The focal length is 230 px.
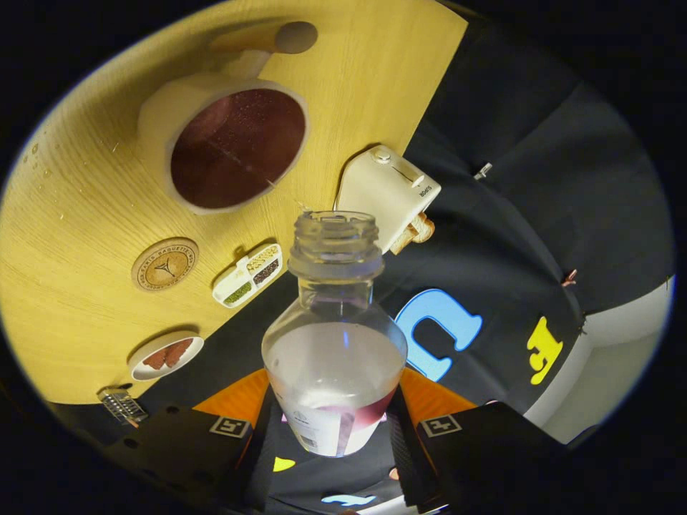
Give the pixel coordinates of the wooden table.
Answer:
(89,200)

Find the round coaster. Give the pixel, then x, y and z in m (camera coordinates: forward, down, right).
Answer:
(164,265), at (0.220, 0.008, -0.211)

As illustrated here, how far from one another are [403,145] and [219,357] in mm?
870

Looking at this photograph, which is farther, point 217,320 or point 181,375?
point 181,375

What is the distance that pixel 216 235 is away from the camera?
10.88 inches

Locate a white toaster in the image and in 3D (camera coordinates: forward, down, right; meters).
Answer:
(388, 189), at (0.372, -0.129, 0.074)

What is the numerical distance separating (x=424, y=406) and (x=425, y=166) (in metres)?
1.015

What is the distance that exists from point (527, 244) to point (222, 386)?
1.404m

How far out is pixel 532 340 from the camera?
734 millimetres

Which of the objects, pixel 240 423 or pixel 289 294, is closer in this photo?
pixel 240 423

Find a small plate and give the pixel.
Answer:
(166, 356)

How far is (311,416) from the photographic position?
0.080 meters

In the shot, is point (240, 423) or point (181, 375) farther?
point (181, 375)

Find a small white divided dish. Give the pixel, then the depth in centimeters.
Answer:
[247, 275], 38.0 centimeters

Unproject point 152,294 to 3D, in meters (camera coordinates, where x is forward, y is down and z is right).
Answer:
(0.227, 0.052, -0.248)

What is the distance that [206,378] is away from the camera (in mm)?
540

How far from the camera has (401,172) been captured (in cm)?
38.0

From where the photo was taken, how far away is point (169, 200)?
0.570ft

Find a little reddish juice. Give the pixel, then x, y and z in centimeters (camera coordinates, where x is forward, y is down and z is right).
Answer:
(368, 418), at (8.6, 8.8, 1.2)

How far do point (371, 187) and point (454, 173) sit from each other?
0.734 m

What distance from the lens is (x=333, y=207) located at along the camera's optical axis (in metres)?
0.530

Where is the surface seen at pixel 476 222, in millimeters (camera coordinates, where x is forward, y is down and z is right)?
(858, -170, 552)

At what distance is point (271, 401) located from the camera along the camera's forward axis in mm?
88
